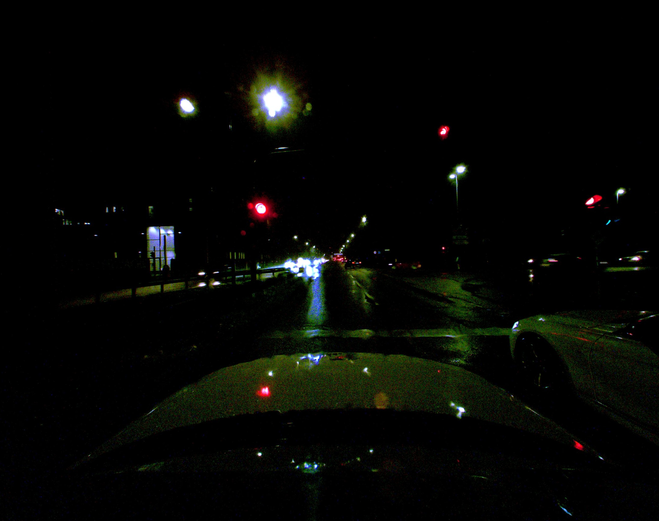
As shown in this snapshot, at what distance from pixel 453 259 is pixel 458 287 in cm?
3806

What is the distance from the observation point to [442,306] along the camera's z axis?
305 inches

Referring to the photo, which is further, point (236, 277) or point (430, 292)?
point (236, 277)

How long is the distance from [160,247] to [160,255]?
3.14 ft

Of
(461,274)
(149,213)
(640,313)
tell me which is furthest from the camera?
(149,213)

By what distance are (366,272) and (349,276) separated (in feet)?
15.5

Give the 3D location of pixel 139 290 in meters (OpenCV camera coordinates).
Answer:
(-7.79, 1.25, 9.86)

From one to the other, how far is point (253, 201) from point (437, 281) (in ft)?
40.3

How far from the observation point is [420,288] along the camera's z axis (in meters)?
12.6

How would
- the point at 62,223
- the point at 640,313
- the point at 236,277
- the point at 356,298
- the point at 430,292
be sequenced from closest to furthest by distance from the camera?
1. the point at 640,313
2. the point at 62,223
3. the point at 356,298
4. the point at 430,292
5. the point at 236,277

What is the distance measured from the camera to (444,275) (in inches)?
770

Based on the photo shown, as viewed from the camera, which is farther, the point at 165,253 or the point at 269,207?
the point at 165,253

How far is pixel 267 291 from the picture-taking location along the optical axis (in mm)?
10144

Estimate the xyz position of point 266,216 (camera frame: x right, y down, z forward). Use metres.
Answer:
(-2.44, -1.52, 8.88)

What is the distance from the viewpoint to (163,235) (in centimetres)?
2838

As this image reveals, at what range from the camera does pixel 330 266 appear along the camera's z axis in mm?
42177

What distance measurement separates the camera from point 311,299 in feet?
31.5

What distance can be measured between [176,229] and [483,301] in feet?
156

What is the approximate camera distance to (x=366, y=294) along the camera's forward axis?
10.9 m

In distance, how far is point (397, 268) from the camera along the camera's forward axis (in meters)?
32.6

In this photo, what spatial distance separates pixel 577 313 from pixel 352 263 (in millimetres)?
37161

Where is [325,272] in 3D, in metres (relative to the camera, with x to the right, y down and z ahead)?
(-1.46, 2.34, 42.41)

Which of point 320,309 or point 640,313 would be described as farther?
point 320,309
